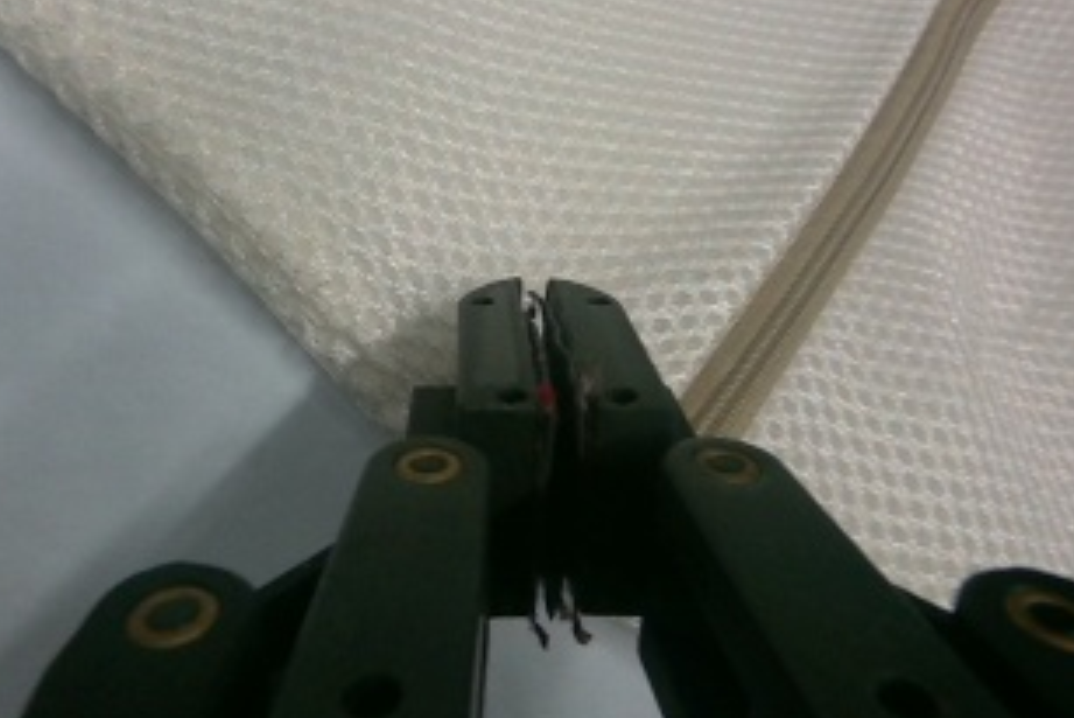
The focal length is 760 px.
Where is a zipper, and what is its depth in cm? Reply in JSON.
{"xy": [732, 383], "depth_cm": 11.2}
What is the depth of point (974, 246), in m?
0.148
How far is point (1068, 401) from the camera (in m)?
0.142
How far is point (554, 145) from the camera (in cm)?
12.2
